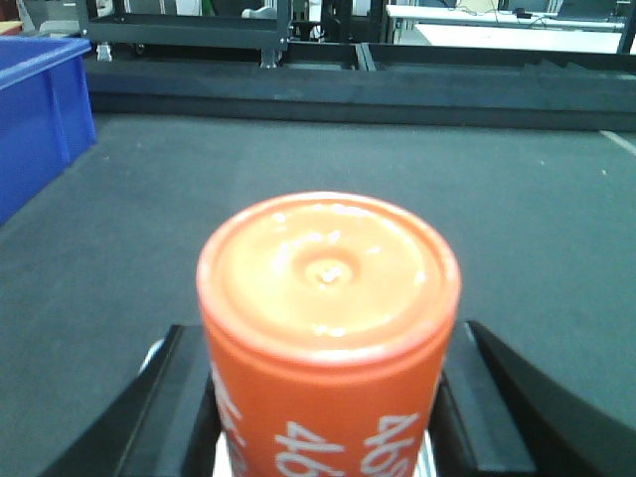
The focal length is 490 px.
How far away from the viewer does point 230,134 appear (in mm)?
922

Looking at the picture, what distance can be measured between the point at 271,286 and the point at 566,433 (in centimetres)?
4.8

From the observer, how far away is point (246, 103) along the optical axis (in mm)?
988

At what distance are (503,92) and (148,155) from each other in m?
0.672

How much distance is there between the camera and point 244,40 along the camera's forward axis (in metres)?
1.609

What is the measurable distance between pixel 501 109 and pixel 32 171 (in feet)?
2.701

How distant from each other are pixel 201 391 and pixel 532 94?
1.014 m

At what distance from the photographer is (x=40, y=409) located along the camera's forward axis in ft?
1.262

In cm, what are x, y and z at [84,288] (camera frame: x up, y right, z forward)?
(-7.0, -24.2, 51.5)

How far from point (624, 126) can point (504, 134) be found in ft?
0.819

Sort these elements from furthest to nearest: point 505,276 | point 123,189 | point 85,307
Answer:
1. point 123,189
2. point 505,276
3. point 85,307

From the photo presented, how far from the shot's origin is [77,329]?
1.518 feet

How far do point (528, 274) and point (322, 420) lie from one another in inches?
21.37

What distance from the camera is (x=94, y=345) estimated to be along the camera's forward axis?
446mm

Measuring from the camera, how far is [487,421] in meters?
0.081

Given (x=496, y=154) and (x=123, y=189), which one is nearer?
(x=123, y=189)

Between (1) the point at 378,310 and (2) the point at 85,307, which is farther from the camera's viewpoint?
(2) the point at 85,307

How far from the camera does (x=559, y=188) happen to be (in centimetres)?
75.9

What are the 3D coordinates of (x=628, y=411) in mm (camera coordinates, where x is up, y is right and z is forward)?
(-155, 252, 399)

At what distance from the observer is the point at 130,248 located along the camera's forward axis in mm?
582

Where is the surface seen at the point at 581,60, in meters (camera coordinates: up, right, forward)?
(0.570, 0.934, 1.746)

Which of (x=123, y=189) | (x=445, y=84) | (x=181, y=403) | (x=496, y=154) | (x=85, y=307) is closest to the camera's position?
(x=181, y=403)

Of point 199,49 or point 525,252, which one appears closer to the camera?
point 525,252
